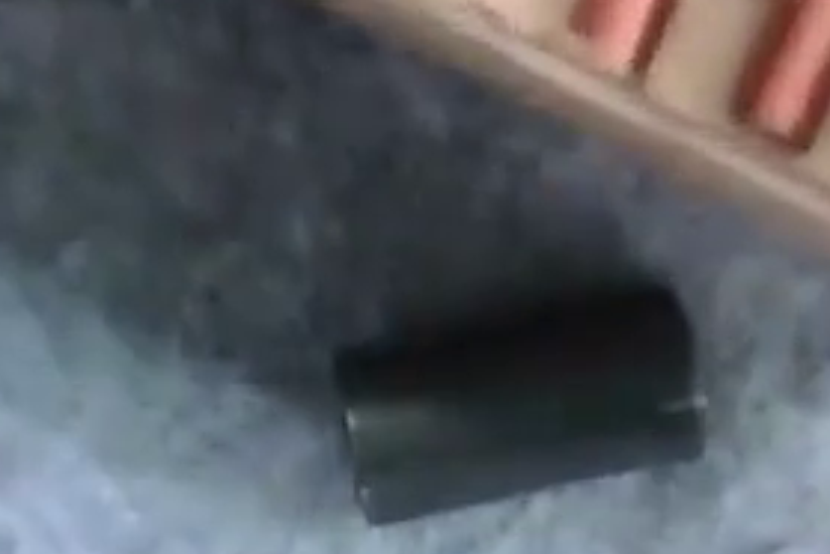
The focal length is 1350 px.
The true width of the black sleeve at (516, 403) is 2 cm.
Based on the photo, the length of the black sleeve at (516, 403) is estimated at 3 cm.
